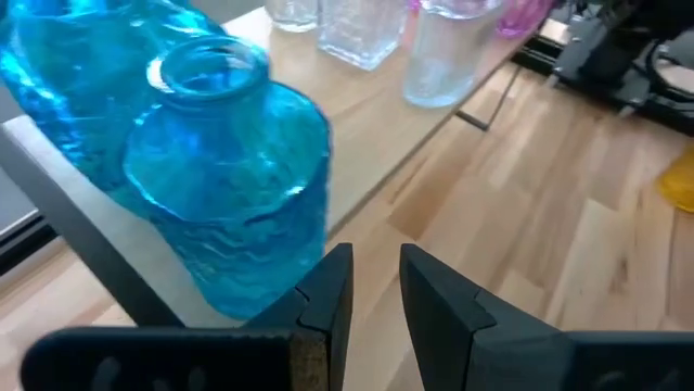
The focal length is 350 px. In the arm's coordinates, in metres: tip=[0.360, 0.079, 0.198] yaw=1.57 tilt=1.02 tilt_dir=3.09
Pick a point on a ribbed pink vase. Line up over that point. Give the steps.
Ribbed pink vase: at (512, 26)
Where the gripper would land: (343, 387)
Gap right in the picture ~ 0.134 m
Gap up in the picture ~ 0.247 m
Picture right, in the arm's axes = (cos(yaw), sin(yaw)) = (cos(1.57), sin(1.57)) = (0.001, 1.000)
Picture up, in the arm's axes = (-sin(yaw), cos(yaw)) = (-1.000, 0.001)
Move = gap right * picture right + gap up * picture up = 0.134 * (0.001, 1.000) + 0.247 * (-1.000, 0.001) = (-0.247, 0.134) m
New position = tip + move = (0.360, 0.079) + (-0.247, 0.134) = (0.113, 0.213) m
Distance to move = sqrt((-0.247)**2 + 0.134**2) = 0.281 m
Lined up before the move (within 0.02 m)? 0.281 >= 0.02, so no
